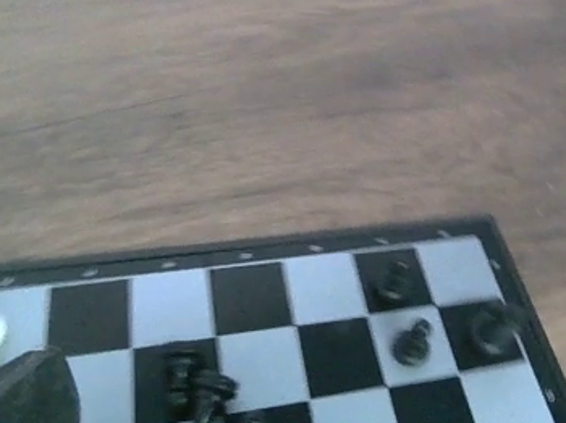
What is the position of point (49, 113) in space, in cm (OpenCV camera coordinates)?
(-12.4, -5.3, 35.2)

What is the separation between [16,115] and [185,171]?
0.096 meters

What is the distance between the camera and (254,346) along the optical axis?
264 mm

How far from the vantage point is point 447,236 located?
0.303 m

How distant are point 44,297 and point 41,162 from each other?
0.089m

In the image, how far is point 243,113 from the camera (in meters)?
0.364

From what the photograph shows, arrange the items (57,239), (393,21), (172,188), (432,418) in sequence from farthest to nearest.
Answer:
(393,21)
(172,188)
(57,239)
(432,418)

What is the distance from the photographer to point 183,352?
24.8 cm

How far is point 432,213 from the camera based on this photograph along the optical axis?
331 mm

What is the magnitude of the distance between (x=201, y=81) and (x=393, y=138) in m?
0.118

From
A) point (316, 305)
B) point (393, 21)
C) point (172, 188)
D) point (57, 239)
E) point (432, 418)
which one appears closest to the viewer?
point (432, 418)

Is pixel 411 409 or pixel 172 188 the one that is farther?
pixel 172 188

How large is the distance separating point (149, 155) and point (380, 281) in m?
0.141

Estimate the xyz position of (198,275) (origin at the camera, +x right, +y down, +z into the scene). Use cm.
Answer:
(-3.6, 2.7, 28.1)

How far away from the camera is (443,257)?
0.296 m

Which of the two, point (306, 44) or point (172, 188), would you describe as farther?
point (306, 44)

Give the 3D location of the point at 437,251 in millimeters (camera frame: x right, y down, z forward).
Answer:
(73, 19, 297)

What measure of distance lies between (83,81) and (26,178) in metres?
0.073

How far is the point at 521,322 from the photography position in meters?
0.254

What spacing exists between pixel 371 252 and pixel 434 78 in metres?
0.156

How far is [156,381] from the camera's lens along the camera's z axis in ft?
0.831

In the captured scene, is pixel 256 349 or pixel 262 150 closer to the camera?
pixel 256 349

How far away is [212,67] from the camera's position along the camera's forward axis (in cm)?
38.4
